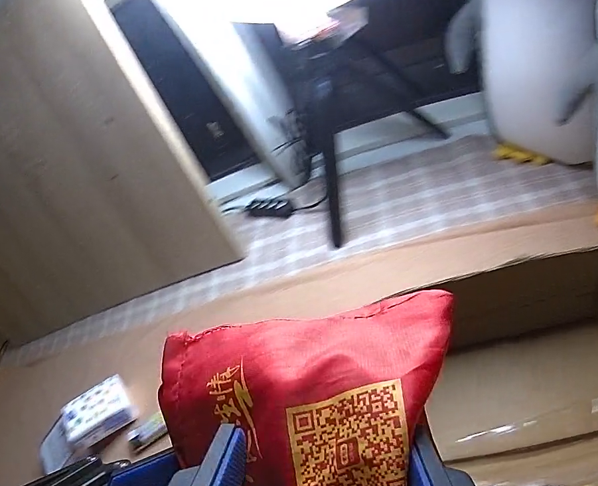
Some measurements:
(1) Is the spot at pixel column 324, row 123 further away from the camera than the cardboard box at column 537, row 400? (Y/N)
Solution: Y
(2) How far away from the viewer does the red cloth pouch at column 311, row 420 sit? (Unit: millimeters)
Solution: It's roughly 103 mm from the lens.
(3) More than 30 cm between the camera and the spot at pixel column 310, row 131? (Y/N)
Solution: Y
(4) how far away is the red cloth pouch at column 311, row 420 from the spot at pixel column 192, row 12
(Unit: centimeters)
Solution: About 44 cm apart.
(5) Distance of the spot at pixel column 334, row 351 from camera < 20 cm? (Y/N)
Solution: Y
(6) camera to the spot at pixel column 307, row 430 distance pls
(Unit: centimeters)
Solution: I'd say 10 cm.
